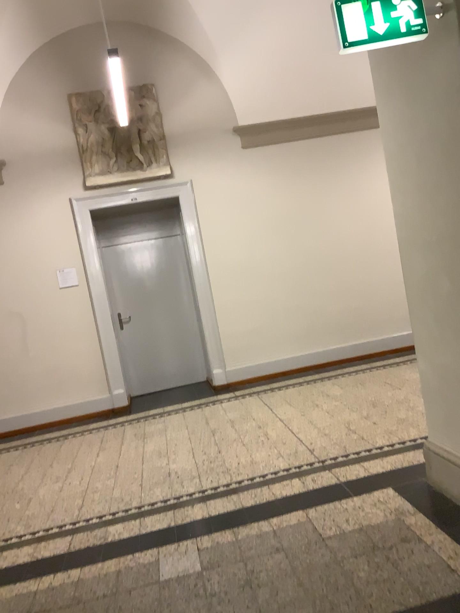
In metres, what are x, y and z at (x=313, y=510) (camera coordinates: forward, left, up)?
(2.74, -0.46, -1.13)

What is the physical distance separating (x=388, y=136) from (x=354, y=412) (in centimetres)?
244

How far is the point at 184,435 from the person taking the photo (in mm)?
4445

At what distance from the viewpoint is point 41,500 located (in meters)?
3.58

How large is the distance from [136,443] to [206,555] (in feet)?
6.97

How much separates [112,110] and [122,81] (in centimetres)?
27

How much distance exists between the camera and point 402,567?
7.00ft

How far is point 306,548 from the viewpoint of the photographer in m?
2.40

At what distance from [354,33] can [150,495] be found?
2851mm

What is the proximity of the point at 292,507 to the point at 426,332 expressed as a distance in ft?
3.93

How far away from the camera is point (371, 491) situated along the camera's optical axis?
2838 mm

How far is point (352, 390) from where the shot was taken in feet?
16.3

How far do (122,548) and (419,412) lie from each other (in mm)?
2523

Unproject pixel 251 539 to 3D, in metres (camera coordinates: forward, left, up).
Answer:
(2.57, -0.11, -1.20)

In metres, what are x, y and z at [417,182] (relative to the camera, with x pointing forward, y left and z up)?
(2.44, -0.90, 0.56)

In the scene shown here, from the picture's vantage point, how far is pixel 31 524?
10.6 ft

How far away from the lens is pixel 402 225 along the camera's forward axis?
260 cm

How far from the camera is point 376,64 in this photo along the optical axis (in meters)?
2.57
